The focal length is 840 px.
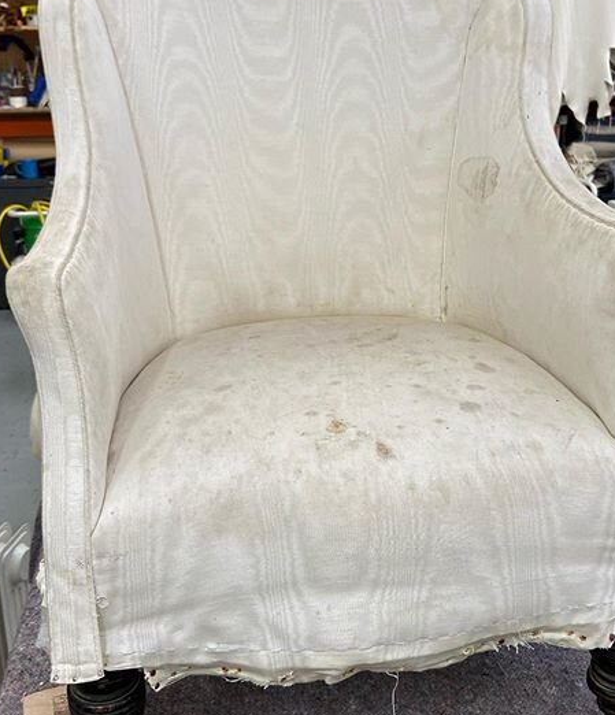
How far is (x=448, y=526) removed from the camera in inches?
29.9

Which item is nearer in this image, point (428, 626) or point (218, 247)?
point (428, 626)

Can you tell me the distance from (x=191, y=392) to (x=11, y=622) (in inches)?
23.7

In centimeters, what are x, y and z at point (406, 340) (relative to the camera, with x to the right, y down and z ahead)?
(12, -2, 104)

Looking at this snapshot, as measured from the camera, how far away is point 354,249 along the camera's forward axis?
4.06 feet

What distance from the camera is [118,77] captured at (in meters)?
1.09

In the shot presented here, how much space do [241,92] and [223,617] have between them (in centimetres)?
74

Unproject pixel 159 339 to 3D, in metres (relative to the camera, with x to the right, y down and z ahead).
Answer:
(-0.20, -0.02, 1.11)

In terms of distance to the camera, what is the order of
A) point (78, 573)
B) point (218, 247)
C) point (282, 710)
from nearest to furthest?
1. point (78, 573)
2. point (282, 710)
3. point (218, 247)

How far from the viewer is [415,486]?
2.47ft

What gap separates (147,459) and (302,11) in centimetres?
72

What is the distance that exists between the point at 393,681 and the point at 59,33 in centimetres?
87

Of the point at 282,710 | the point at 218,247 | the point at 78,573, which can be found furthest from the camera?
the point at 218,247

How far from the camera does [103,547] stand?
2.40 feet

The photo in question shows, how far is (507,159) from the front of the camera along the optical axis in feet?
3.49

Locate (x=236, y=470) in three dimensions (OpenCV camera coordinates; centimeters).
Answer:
(-6, 10, 76)

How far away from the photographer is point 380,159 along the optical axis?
1.22 meters

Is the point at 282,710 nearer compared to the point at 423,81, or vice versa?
the point at 282,710

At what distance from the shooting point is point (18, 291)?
742mm

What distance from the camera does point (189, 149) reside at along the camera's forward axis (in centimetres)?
117

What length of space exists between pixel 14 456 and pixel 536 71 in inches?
66.9

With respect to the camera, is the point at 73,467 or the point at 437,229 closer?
the point at 73,467

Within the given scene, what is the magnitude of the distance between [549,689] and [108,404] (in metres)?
0.64
